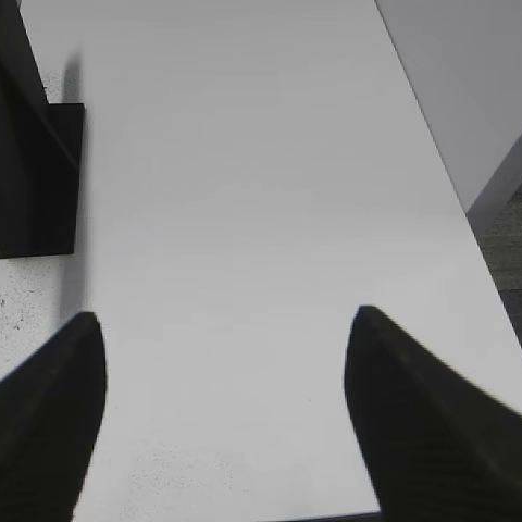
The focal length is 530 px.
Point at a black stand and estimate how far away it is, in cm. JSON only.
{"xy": [16, 158], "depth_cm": 36.8}
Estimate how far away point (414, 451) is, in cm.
8.7
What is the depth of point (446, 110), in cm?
44.0
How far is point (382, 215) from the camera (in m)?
0.419
